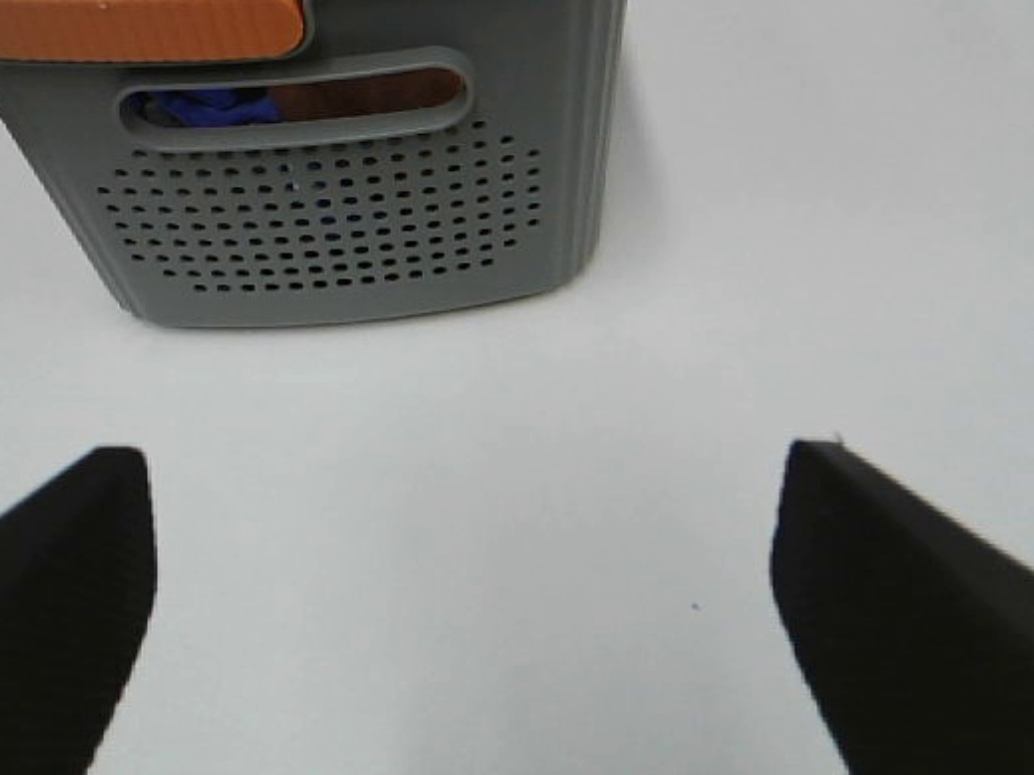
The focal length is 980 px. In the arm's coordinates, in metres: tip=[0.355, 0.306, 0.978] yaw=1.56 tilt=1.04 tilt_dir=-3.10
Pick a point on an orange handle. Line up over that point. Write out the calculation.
Orange handle: at (66, 10)
Spot straight below the gripper: below the image
Gap right in the image ≈ -0.126 m
Gap up in the image ≈ 0.197 m
Image right, in the arm's axes = (cos(yaw), sin(yaw)) = (cos(1.56), sin(1.56)) = (0.011, 1.000)
Image up, in the arm's axes = (-sin(yaw), cos(yaw)) = (-1.000, 0.011)
Move = gap right · image right + gap up · image up = -0.126 · (0.011, 1.000) + 0.197 · (-1.000, 0.011) = (-0.198, -0.124) m
New position = tip + move = (0.355, 0.306) + (-0.198, -0.124) = (0.157, 0.182) m
Length of the move = √((-0.198)² + (-0.124)²) = 0.234 m
Lined up before moving (within 0.02 m)? 0.234 ≥ 0.02, so no
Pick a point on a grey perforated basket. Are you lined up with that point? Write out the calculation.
Grey perforated basket: at (347, 200)
Spot straight below the gripper: below the image
Gap right in the image ≈ -0.055 m
Gap up in the image ≈ 0.204 m
Image right, in the arm's axes = (cos(yaw), sin(yaw)) = (cos(1.56), sin(1.56)) = (0.011, 1.000)
Image up, in the arm's axes = (-sin(yaw), cos(yaw)) = (-1.000, 0.011)
Move = gap right · image right + gap up · image up = -0.055 · (0.011, 1.000) + 0.204 · (-1.000, 0.011) = (-0.205, -0.053) m
New position = tip + move = (0.355, 0.306) + (-0.205, -0.053) = (0.150, 0.253) m
Length of the move = √((-0.205)² + (-0.053)²) = 0.212 m
Lined up (within 0.02 m)? 0.212 ≥ 0.02, so no
